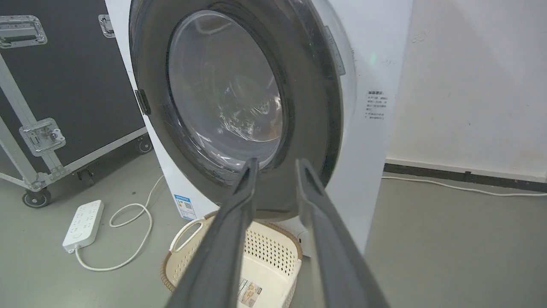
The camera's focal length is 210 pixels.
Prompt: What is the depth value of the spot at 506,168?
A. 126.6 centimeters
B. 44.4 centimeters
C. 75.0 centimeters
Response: C

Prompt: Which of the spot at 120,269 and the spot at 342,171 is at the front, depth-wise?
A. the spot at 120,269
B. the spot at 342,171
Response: B

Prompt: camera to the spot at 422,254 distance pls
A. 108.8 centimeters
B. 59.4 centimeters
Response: B

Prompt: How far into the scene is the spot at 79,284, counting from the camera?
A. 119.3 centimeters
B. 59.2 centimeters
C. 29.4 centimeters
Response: B

